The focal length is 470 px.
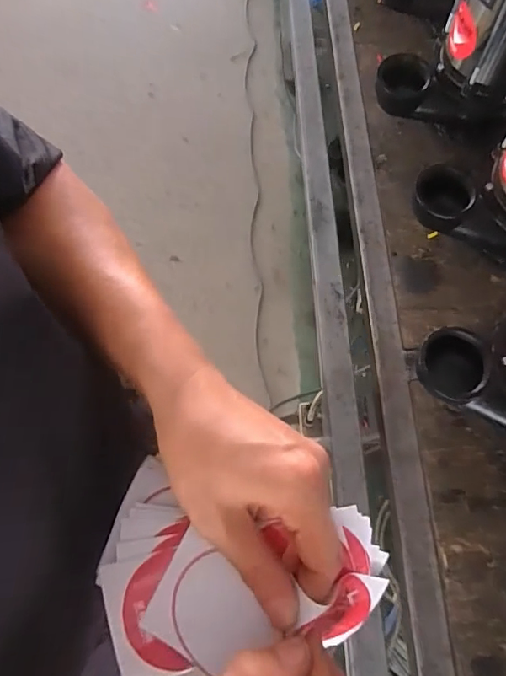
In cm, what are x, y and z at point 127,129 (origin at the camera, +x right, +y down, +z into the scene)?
(-52.7, -89.5, 192.1)

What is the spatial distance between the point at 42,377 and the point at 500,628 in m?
0.52

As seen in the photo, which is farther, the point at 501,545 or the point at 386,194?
the point at 386,194

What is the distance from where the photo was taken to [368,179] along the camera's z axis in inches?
25.37

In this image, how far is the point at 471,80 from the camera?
21.24 inches

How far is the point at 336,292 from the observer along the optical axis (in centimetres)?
61.5

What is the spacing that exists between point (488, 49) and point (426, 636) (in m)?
0.66

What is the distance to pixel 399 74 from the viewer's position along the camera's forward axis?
0.59 metres

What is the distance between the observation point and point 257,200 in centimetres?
171.3

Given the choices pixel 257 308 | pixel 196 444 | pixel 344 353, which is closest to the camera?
pixel 196 444

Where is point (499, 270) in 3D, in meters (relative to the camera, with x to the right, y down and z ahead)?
(0.337, -0.095, 0.603)

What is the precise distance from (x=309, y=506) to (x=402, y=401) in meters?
0.35

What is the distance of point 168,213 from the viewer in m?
1.82

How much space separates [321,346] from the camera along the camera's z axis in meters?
0.59

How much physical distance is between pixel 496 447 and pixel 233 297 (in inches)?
37.18

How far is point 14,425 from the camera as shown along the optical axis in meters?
0.24

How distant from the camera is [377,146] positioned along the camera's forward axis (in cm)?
66.1

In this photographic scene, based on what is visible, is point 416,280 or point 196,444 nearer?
point 196,444

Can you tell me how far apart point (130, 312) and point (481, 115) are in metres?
0.55

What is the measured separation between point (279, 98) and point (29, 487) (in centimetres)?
185.9

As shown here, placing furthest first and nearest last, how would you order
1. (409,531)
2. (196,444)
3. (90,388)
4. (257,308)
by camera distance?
1. (257,308)
2. (409,531)
3. (90,388)
4. (196,444)

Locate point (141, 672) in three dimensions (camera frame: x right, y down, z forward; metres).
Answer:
(-0.061, 0.186, 0.308)

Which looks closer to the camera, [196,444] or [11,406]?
[11,406]
